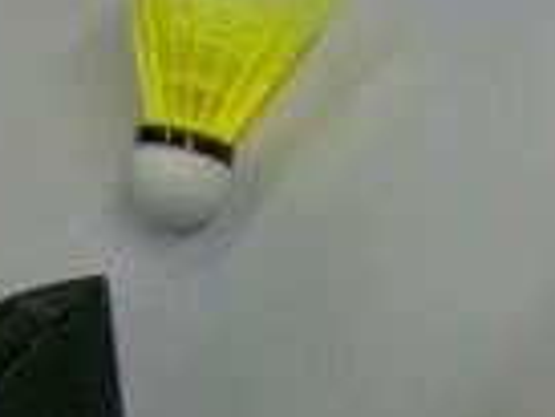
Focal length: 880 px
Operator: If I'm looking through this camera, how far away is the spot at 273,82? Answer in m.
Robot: approximately 0.26 meters
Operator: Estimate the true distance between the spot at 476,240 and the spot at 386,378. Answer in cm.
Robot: approximately 5 centimeters
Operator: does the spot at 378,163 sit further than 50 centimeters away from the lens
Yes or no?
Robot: no
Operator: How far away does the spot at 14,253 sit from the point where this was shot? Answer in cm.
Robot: approximately 26 centimeters
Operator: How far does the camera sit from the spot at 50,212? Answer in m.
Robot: approximately 0.27 meters
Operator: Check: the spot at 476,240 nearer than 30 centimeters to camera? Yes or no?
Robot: yes
